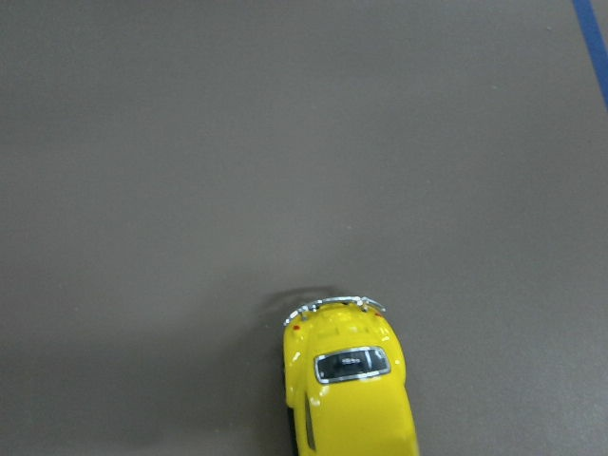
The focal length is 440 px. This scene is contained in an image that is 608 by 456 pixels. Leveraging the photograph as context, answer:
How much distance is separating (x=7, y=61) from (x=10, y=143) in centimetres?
4.1

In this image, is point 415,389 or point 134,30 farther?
point 134,30

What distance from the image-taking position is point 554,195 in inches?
8.28

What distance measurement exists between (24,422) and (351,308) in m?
0.139

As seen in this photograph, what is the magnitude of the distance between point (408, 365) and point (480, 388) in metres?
0.033

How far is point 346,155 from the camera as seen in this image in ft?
0.679

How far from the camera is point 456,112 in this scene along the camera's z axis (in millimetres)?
215

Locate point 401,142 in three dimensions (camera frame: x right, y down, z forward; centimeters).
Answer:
(4.7, -4.0, 21.0)

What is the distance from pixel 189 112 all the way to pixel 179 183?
0.114ft

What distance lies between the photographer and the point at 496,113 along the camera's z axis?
0.216m

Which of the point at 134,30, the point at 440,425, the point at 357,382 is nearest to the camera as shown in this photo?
the point at 357,382

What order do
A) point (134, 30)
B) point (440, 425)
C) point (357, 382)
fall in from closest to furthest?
1. point (357, 382)
2. point (440, 425)
3. point (134, 30)

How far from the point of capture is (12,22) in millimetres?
207

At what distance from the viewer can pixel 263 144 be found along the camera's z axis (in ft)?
0.673

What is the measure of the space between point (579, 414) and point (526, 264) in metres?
0.068

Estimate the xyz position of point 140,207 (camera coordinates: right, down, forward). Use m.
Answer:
(-0.073, -0.008, 0.196)

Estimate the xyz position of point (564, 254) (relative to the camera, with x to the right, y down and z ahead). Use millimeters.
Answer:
(122, 13, 205)

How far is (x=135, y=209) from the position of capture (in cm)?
19.5

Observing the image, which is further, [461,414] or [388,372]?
[461,414]

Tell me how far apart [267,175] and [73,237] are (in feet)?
0.292

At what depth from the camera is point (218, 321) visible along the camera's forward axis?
18.8 centimetres

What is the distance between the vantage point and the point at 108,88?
0.671 feet
